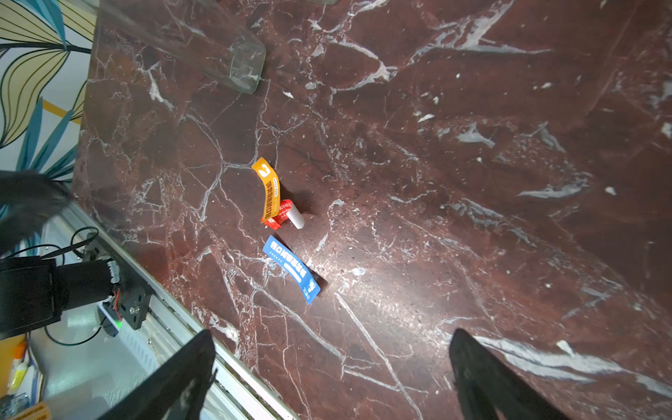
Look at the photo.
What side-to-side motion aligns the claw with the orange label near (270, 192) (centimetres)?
Left 6.7 cm.
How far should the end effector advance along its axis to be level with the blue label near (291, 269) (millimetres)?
138 mm.
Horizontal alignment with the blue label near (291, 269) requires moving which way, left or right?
Left.
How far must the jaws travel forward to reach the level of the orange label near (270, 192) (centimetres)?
17.6 cm.
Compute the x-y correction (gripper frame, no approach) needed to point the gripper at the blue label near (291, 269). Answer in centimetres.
Left 4.3 cm, then down 8.2 cm.
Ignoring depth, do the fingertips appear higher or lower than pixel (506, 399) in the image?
Higher.
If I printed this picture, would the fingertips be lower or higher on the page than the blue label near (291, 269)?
Lower.
